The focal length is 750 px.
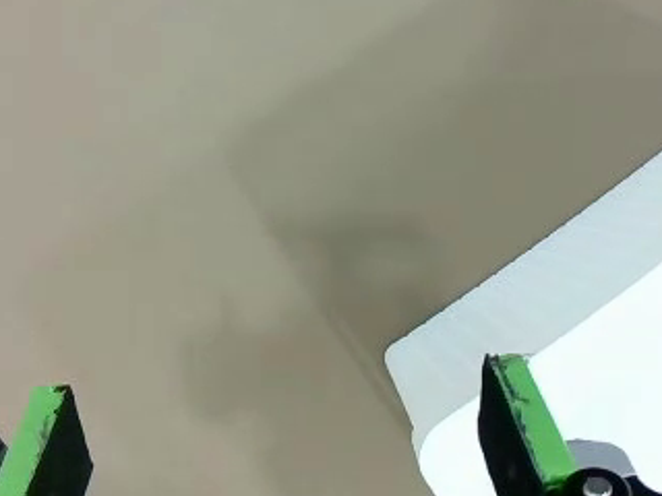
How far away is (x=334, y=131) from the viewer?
41.6 cm

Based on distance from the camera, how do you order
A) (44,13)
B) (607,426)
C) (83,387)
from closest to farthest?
(44,13) → (83,387) → (607,426)

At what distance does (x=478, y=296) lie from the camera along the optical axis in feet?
1.378

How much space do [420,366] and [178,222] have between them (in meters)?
0.155

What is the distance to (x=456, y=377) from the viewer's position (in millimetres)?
334

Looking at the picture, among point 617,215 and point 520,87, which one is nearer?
point 617,215

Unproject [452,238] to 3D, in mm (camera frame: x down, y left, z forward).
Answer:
(-5, -71, 434)

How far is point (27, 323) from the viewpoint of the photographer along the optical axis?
0.411 m

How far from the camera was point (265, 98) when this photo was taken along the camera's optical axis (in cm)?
40.7

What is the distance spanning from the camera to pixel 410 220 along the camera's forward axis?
429 mm

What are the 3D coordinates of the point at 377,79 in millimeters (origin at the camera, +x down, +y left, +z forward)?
(-95, -27, 413)

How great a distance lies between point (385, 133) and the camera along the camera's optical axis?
16.51 inches

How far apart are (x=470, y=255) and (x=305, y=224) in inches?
3.94

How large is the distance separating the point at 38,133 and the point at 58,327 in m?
0.113

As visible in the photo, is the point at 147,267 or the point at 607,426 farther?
the point at 607,426

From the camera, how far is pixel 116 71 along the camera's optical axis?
394 mm

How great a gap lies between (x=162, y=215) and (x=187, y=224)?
1.5cm

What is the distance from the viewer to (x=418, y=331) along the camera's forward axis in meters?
0.432

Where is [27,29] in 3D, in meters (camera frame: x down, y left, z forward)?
(-0.121, 0.170, 0.384)

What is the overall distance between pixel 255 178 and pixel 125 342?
121 millimetres

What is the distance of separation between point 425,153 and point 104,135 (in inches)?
7.16

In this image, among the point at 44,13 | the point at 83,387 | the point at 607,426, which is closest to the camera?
the point at 44,13
